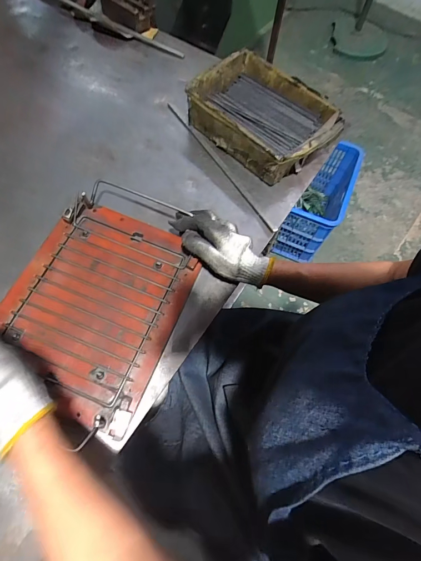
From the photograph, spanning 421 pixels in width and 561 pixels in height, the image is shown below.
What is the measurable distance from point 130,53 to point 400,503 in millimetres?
920

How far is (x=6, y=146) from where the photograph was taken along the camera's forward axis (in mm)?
576

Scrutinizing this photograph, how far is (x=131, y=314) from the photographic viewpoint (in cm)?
46.7

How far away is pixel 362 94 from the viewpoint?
1.72 meters

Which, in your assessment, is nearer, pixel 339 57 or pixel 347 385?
pixel 347 385

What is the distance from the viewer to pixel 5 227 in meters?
0.52

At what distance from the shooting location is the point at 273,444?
25.9cm

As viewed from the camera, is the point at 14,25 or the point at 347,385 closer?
the point at 347,385

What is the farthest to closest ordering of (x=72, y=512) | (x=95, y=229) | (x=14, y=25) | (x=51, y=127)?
1. (x=14, y=25)
2. (x=51, y=127)
3. (x=95, y=229)
4. (x=72, y=512)

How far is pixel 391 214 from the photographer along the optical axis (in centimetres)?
144.3

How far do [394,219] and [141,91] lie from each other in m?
1.25

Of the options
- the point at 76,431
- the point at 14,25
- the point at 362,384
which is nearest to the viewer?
the point at 362,384

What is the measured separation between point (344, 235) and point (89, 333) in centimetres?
123.2

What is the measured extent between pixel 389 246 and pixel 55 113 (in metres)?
1.33

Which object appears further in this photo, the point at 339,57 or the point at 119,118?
the point at 339,57

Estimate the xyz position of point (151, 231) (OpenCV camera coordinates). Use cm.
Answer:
(-9.8, -8.1, 52.1)

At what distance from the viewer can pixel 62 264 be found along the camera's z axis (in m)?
0.49

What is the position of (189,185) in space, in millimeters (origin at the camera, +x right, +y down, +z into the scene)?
(-38, -174, 578)

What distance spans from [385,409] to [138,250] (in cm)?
40.4

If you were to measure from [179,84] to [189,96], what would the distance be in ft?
0.47

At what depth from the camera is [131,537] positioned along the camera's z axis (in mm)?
255

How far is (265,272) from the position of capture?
0.47 m

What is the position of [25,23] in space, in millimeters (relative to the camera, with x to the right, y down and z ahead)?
(-482, -669, 818)
